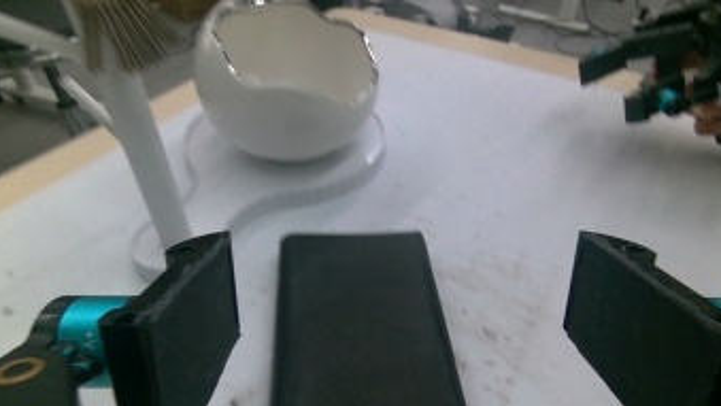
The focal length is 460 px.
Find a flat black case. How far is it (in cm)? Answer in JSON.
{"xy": [369, 373], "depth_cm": 22.8}
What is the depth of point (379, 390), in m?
0.221
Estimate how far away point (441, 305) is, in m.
0.265
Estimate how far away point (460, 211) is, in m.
0.346
